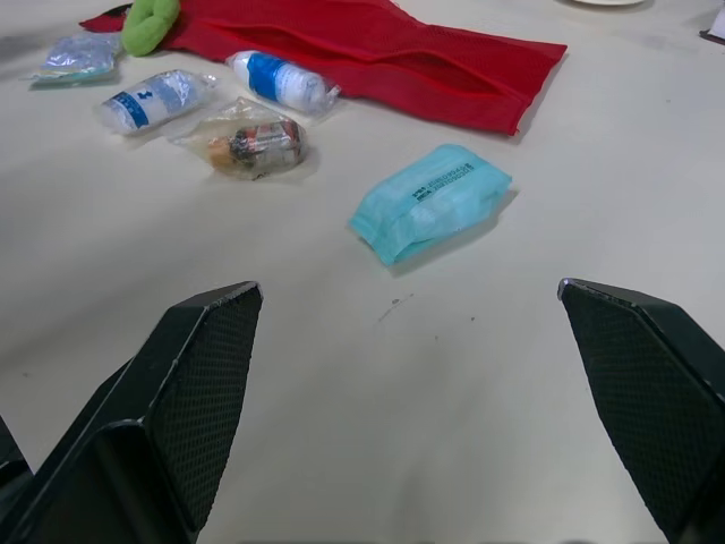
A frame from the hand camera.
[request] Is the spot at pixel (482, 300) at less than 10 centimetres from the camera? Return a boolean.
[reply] false
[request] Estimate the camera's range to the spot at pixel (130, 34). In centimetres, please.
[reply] about 41.4 centimetres
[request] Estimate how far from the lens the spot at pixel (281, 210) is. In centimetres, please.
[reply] about 26.5 centimetres
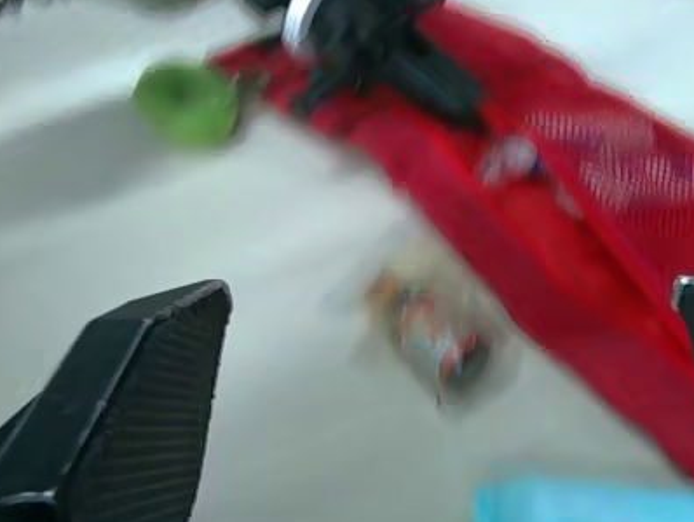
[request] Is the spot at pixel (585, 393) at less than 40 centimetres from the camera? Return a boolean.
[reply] true
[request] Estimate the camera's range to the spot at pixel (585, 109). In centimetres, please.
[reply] about 38.0 centimetres
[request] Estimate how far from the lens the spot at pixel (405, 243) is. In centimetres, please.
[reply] about 33.9 centimetres
